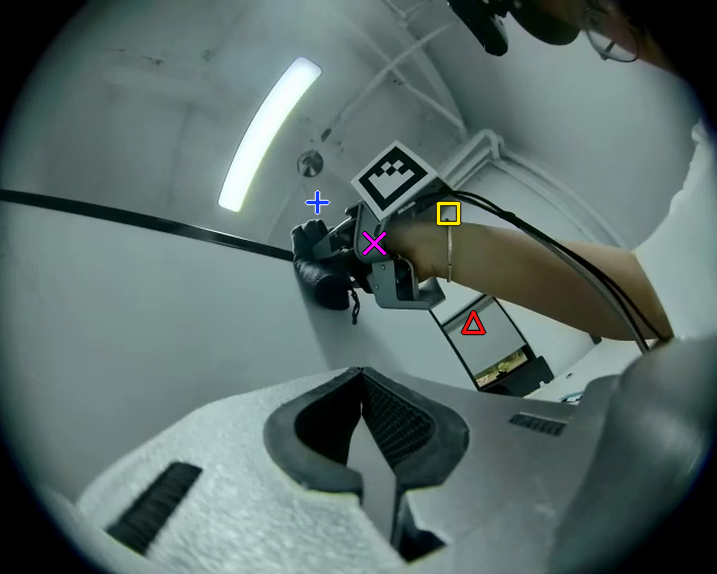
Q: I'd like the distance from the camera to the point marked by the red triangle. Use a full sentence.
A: In this image, the depth of the point marked by the red triangle is roughly 160 cm.
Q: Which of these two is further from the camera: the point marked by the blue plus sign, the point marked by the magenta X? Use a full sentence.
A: For the point marked by the blue plus sign versus the point marked by the magenta X, the deeper object is the point marked by the blue plus sign.
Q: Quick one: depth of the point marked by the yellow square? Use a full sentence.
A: Seen from the camera, the point marked by the yellow square lies at a depth of 179 cm.
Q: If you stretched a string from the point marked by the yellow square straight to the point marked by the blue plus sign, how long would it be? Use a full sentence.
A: The segment joining the point marked by the yellow square and the point marked by the blue plus sign has a length of 167 cm.
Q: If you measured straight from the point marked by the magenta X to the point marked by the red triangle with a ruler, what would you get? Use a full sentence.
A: The point marked by the red triangle lies at a distance from the point marked by the magenta X of about 193 cm.
